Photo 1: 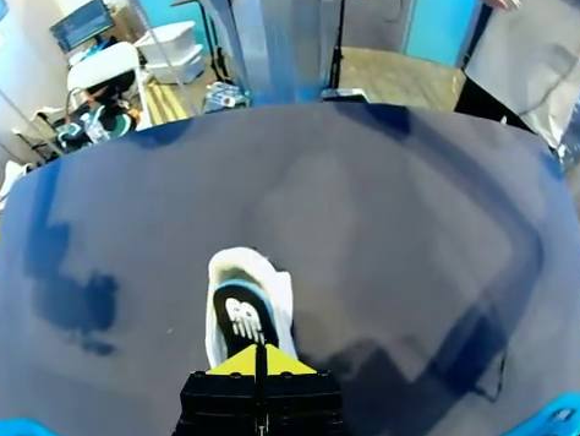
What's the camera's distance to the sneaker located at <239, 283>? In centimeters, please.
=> 22.1
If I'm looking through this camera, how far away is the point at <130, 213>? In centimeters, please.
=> 37.8
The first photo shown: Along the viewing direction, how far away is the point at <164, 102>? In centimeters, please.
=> 170.8
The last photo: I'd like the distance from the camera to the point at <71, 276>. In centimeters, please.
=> 33.0
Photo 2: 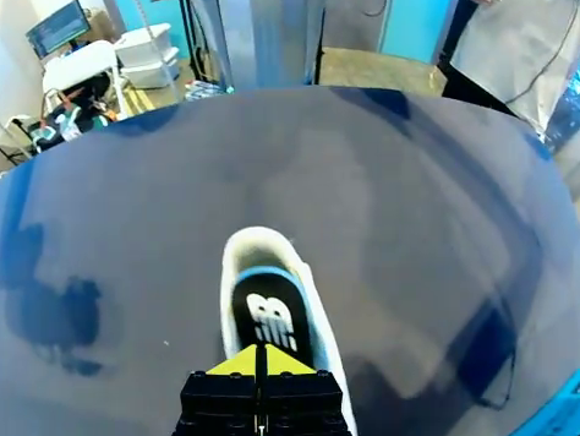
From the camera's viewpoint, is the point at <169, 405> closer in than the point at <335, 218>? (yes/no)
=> Yes
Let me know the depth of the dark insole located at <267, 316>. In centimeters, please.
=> 18.4
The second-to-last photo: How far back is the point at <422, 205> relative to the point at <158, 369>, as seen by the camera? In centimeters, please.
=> 9.7
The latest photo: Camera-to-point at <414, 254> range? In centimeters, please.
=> 29.5
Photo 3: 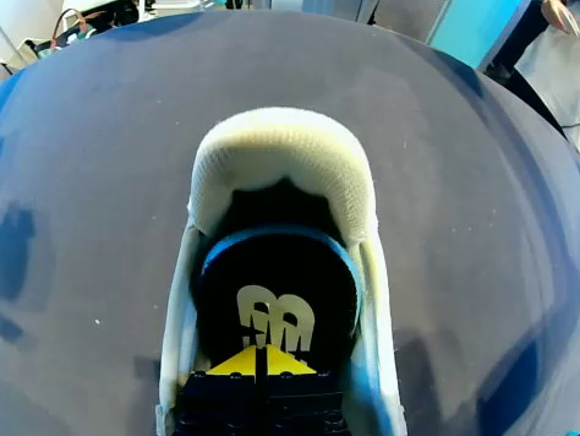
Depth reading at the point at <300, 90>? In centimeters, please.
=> 21.7
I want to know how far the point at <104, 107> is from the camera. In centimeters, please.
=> 19.6
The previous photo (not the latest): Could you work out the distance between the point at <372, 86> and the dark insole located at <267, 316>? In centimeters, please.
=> 195.9
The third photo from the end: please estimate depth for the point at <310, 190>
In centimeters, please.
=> 38.2
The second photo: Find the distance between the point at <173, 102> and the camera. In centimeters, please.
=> 159.2
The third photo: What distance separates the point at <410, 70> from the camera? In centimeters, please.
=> 25.7
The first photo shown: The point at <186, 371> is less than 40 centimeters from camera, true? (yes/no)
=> Yes
